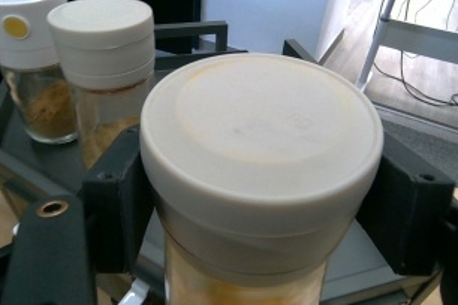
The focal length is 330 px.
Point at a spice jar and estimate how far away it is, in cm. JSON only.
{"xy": [262, 171], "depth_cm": 6.2}
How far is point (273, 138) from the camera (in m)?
0.069
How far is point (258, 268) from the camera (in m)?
0.069
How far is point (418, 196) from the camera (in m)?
0.067
